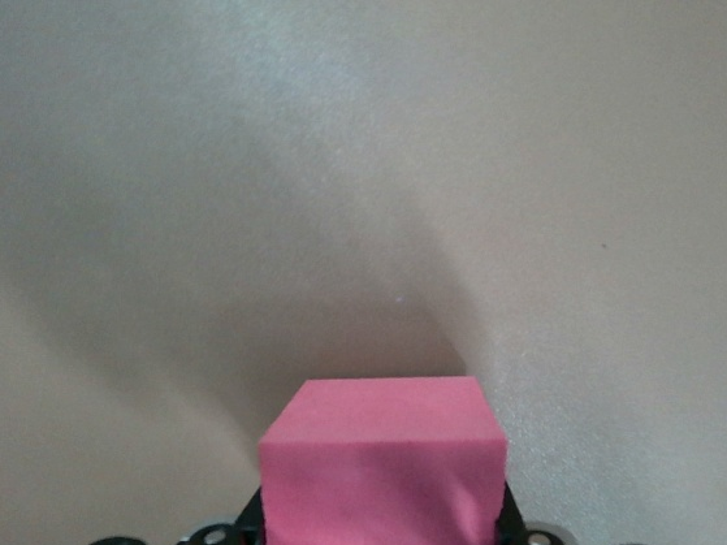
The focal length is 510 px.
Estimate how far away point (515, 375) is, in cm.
18.5
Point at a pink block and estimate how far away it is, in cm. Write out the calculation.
Position in the image: (383, 471)
Edge pixels: (263, 500), (501, 500)
Apparent size = 501 - 263 = 238 px
Physical size ≈ 5.7 cm
Depth = focal length * physical size / apparent size = 510 * 5.7 / 238 = 12.2 cm
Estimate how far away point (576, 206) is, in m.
0.177
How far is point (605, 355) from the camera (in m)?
0.186
